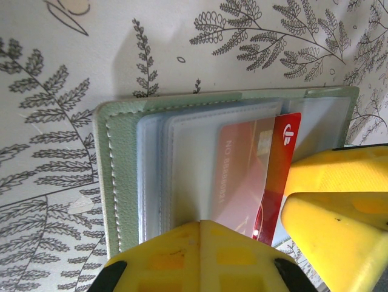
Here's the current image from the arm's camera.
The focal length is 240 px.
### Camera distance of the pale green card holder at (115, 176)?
76 millimeters

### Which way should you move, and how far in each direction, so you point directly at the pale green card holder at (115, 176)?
left: 28 millimeters, then up: 30 millimeters

